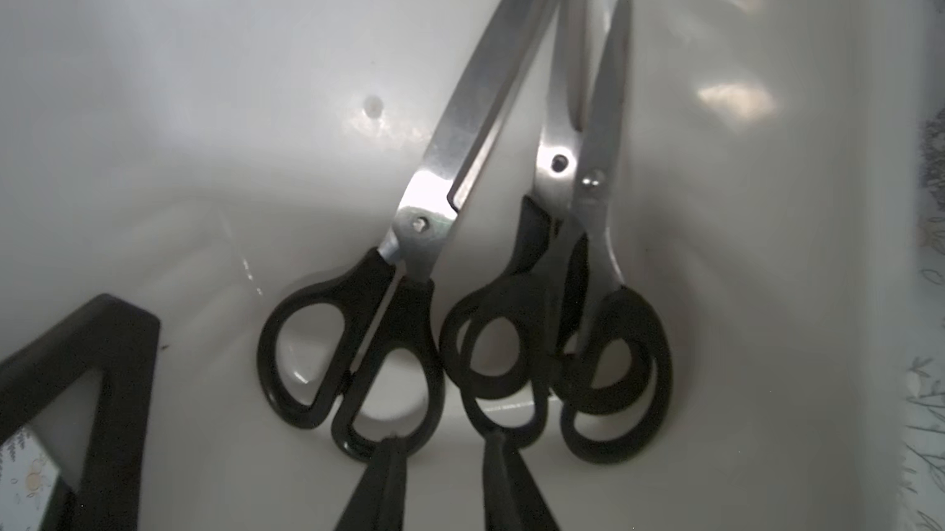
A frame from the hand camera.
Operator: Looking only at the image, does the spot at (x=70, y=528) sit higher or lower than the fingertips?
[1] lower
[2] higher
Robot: 1
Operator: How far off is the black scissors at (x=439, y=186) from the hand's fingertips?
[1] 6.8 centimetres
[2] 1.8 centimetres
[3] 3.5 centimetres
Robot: 1
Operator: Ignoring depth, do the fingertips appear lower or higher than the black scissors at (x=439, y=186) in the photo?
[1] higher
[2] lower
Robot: 2
